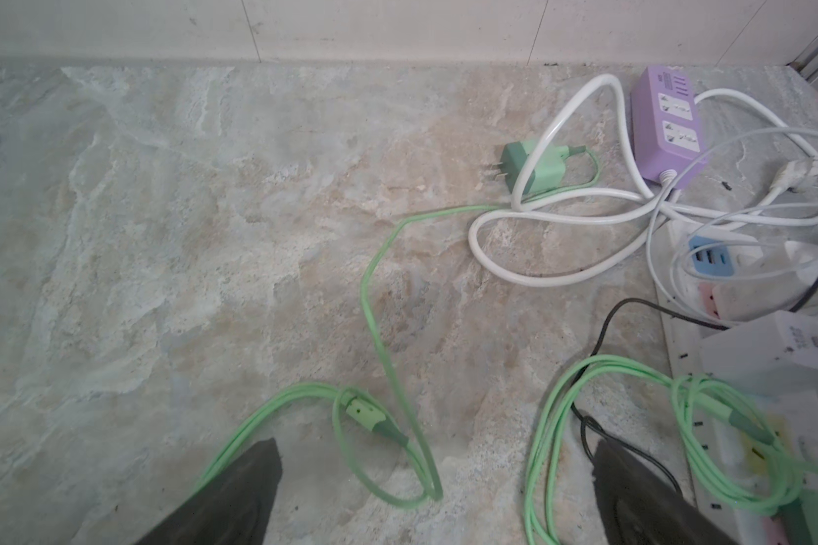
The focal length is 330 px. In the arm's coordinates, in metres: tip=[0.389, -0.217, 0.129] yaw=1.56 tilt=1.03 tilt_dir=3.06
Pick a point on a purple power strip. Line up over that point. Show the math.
Purple power strip: at (666, 123)
Spot straight below the gripper: (407, 476)
Offset right in the image ≈ 0.248 m
Offset up in the image ≈ 0.285 m
Image right, in the arm's axes = (cos(yaw), sin(yaw)) = (cos(1.56), sin(1.56)) = (0.011, 1.000)
Image up, in the arm's axes = (-sin(yaw), cos(yaw)) = (-1.000, 0.011)
Move = offset right * image right + offset up * image up = 0.248 * (0.011, 1.000) + 0.285 * (-1.000, 0.011) = (-0.282, 0.251) m
Target = tip + move = (0.389, -0.217) + (-0.282, 0.251) = (0.107, 0.034) m
Distance to move = sqrt((-0.282)^2 + 0.251^2) = 0.378 m
Already lined up (within 0.02 m)? 0.378 >= 0.02, so no
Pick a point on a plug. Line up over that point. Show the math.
Plug: at (547, 174)
Spot straight below the gripper: (407, 476)
Offset right in the image ≈ 0.116 m
Offset up in the image ≈ 0.214 m
Image right, in the arm's axes = (cos(yaw), sin(yaw)) = (cos(1.56), sin(1.56)) = (0.011, 1.000)
Image up, in the arm's axes = (-sin(yaw), cos(yaw)) = (-1.000, 0.011)
Move = offset right * image right + offset up * image up = 0.116 * (0.011, 1.000) + 0.214 * (-1.000, 0.011) = (-0.213, 0.118) m
Target = tip + move = (0.389, -0.217) + (-0.213, 0.118) = (0.176, -0.099) m
Distance to move = sqrt((-0.213)^2 + 0.118^2) = 0.244 m
Already lined up (within 0.02 m)? 0.244 >= 0.02, so no
